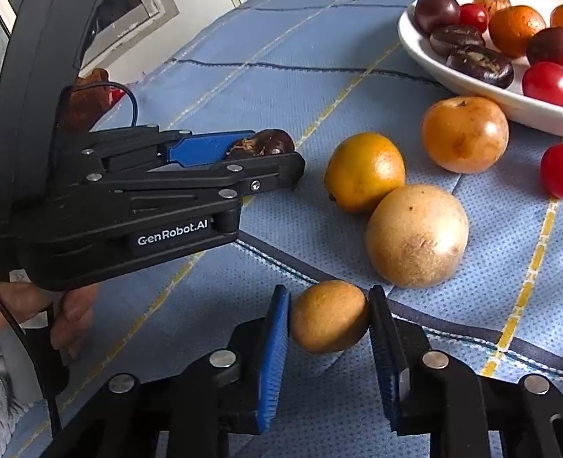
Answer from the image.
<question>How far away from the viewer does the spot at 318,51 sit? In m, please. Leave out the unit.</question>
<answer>0.301</answer>
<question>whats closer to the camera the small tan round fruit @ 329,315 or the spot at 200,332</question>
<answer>small tan round fruit @ 329,315</answer>
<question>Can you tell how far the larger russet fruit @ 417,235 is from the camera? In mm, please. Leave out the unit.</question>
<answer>117</answer>
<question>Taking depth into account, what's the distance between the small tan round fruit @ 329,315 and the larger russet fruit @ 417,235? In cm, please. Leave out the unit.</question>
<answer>4.3</answer>
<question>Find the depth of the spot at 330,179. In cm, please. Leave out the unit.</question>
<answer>15.6</answer>
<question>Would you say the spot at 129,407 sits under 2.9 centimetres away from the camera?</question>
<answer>nope</answer>
